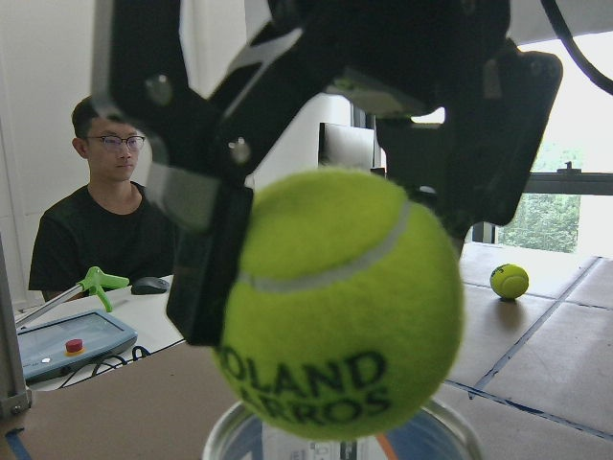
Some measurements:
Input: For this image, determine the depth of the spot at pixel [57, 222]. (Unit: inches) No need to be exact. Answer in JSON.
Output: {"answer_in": 52}
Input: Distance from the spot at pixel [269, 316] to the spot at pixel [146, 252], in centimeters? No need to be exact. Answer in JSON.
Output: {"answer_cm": 144}
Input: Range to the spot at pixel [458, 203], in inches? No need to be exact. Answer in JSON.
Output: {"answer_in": 8}
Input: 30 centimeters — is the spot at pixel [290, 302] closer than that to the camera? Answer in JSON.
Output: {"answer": true}
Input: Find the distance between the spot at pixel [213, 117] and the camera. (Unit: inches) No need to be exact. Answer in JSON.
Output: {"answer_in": 5}
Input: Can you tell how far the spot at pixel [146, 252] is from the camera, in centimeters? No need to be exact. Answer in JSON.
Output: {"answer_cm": 148}
